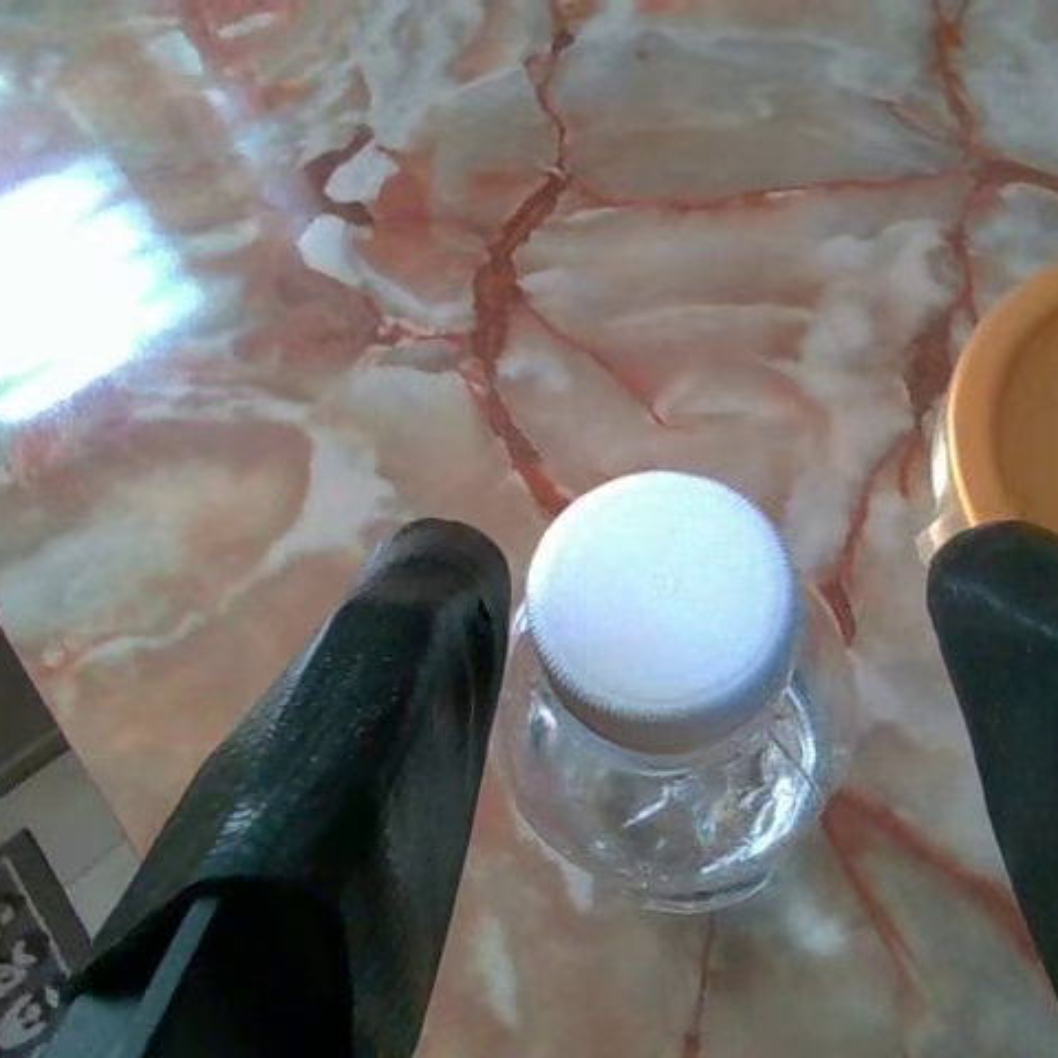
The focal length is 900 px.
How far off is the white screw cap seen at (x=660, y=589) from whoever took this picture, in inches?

roughly 3.7 inches

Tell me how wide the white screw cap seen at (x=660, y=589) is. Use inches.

roughly 1.1 inches

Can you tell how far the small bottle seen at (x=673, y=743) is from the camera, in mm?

roughly 91 millimeters

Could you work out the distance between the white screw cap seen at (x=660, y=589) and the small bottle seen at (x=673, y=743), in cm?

roughly 1.6 centimeters

